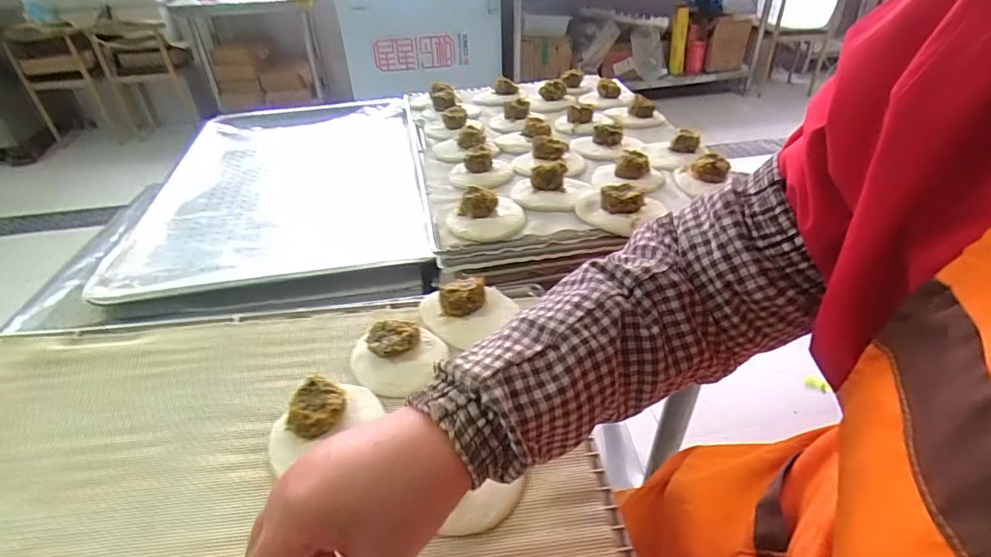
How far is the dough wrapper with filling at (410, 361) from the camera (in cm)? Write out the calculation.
Endpoints: (422, 327), (373, 393)
Physical size ≈ 7.1 cm
Apparent size = sqrt((422 - 373)^2 + (393 - 327)^2) = 82 px
Focal length ≈ 500 px
Depth = focal length * physical size / apparent size = 500 * 7.1 / 82 = 43.3 cm
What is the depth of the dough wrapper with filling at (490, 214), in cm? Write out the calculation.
Endpoints: (445, 220), (526, 220)
Physical size ≈ 9.1 cm
Apparent size = 526 - 445 = 81 px
Depth = focal length * physical size / apparent size = 500 * 9.1 / 81 = 56.2 cm
